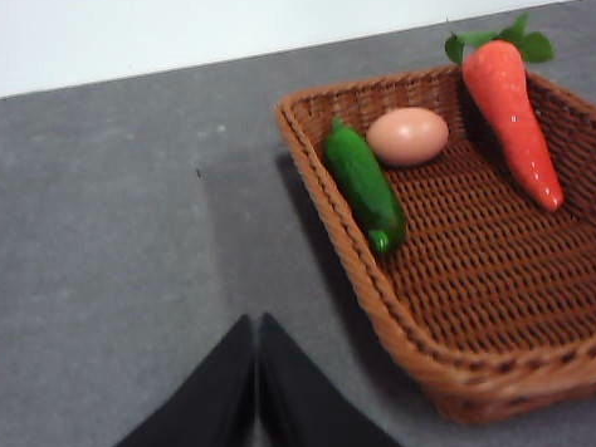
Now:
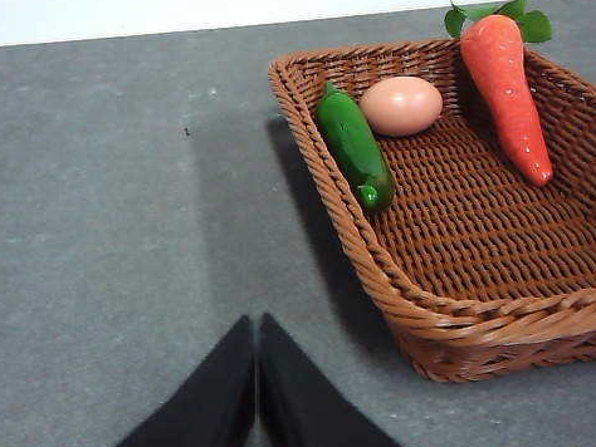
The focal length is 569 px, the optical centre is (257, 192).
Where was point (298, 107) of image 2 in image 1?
[305, 150]
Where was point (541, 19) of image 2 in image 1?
[541, 40]
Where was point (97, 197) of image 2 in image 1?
[115, 248]
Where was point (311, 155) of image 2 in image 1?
[321, 201]
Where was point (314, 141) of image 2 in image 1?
[323, 186]
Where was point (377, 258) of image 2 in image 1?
[392, 311]
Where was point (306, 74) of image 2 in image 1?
[311, 112]
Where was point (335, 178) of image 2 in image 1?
[345, 226]
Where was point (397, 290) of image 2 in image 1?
[414, 345]
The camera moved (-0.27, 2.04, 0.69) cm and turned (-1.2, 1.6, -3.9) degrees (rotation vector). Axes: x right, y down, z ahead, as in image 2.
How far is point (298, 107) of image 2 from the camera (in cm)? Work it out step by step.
Match in image 1: (305, 150)
Lens distortion: small
Corrected for the turn = (305, 150) rotated by (1.2, -1.6, 3.9) degrees = (292, 141)
Shift in y = 141 - 107 = 34 px
Pixels from centre = 141 - 192 = -51 px
Depth = (focal length × move down - pixels from centre × move ahead) / shift = (569 × 2.04 - (-51) × 0.69) / 34 = (1160.76 - (-35.19)) / 34 = 1195.95 / 34 = 35.2 cm
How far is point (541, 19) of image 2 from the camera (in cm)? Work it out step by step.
Match in image 1: (541, 40)
Lens distortion: small
Corrected for the turn = (541, 40) rotated by (1.2, -1.6, 3.9) degrees = (533, 48)
Shift in y = 48 - 19 = 29 px
Pixels from centre = 48 - 192 = -144 px
Depth = (focal length × move down - pixels from centre × move ahead) / shift = (569 × 2.04 - (-144) × 0.69) / 29 = (1160.76 - (-99.36)) / 29 = 1260.12 / 29 = 43.5 cm
